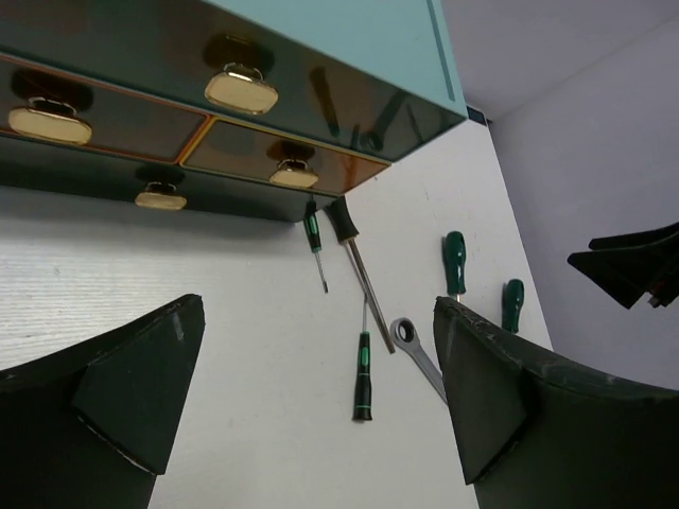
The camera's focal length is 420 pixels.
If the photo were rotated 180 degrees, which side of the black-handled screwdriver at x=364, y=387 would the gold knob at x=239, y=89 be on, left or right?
right
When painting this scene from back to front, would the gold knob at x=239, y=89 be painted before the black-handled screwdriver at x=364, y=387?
no
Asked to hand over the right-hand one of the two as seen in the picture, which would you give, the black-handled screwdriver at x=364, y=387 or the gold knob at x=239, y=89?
the black-handled screwdriver
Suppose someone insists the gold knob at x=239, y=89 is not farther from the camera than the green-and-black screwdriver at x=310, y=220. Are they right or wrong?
right
